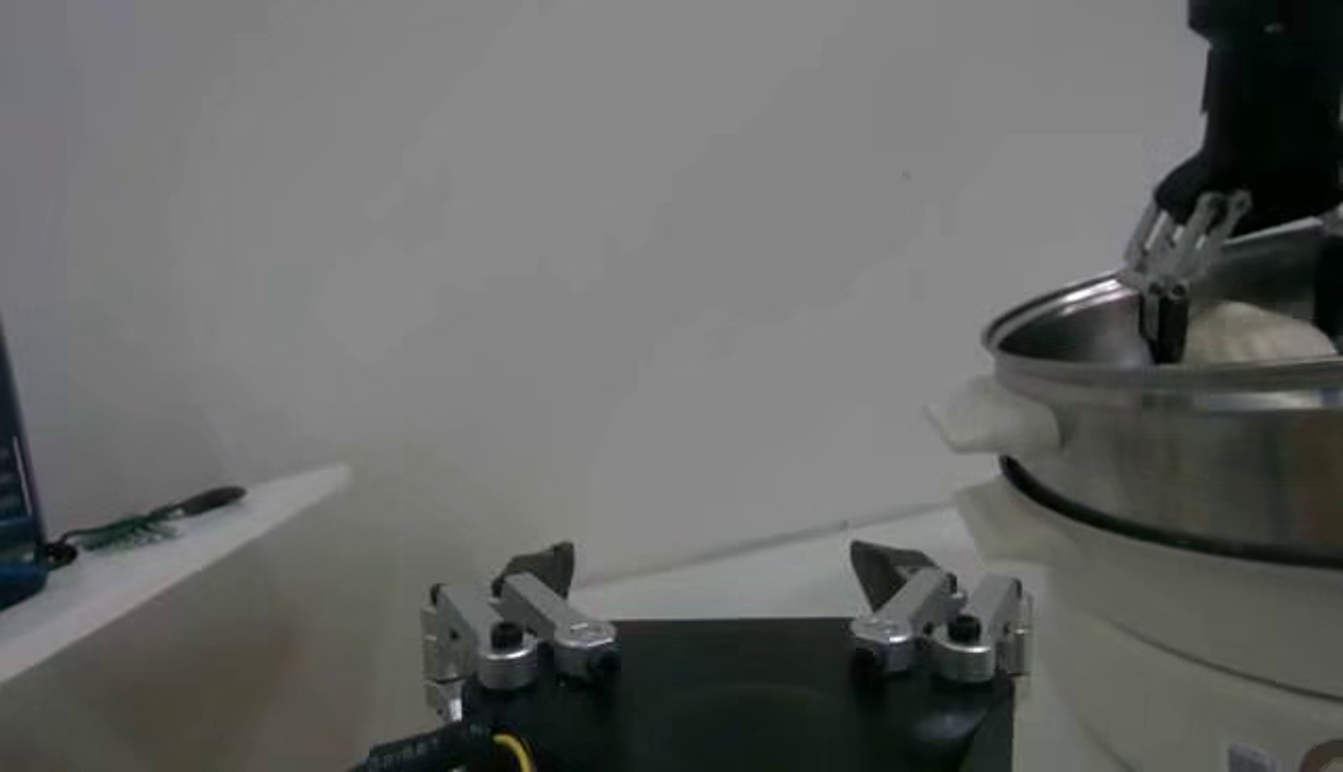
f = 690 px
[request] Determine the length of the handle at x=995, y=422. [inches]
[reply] 2.6 in
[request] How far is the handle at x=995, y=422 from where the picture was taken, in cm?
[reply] 31.4 cm
